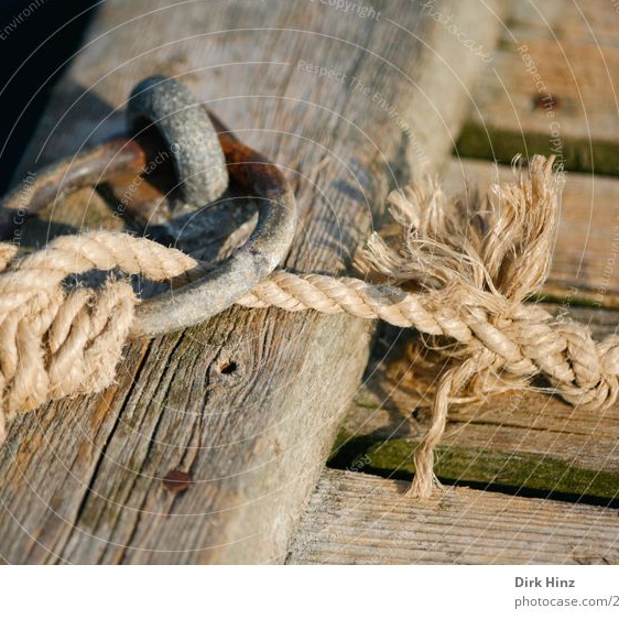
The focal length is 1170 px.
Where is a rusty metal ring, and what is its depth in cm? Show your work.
Location: (134, 163)
Endpoints: (9, 193), (286, 246)
Apparent size = sqrt((286 - 9)^2 + (246 - 193)^2) = 282 px
Physical size: about 10.5 cm
Distance = focal length * physical size / apparent size = 1170 * 10.5 / 282 = 43.6 cm
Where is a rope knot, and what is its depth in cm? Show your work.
Location: (489, 299)
Endpoints: (433, 186), (572, 404)
Apparent size = sqrt((572 - 433)^2 + (404 - 186)^2) = 259 px
Physical size: about 9.5 cm
Distance = focal length * physical size / apparent size = 1170 * 9.5 / 259 = 42.9 cm
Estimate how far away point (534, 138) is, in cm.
54.3
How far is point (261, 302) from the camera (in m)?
0.42
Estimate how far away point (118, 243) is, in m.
0.40
